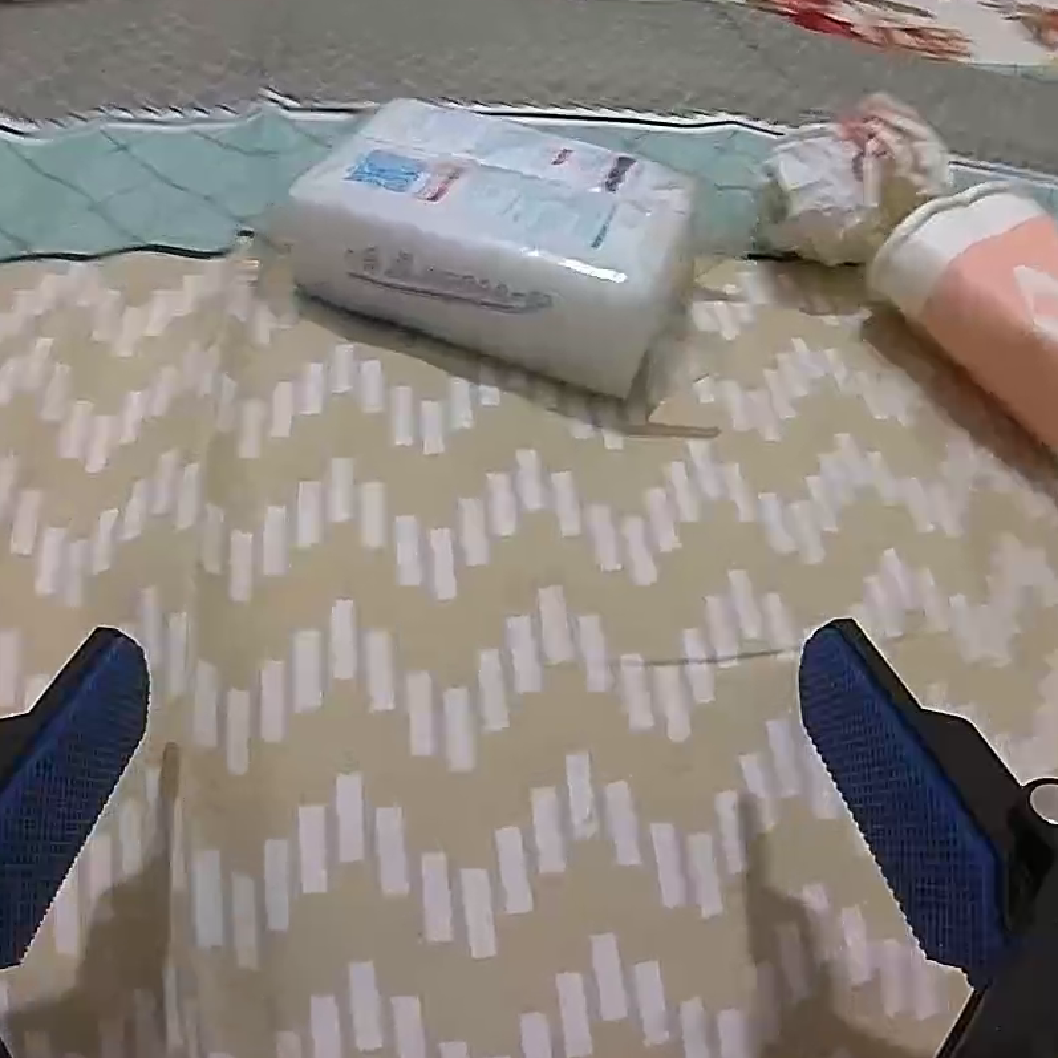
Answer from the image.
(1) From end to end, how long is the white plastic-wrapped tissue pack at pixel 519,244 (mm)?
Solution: 104 millimetres
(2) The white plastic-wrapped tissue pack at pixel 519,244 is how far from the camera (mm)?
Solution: 197 millimetres
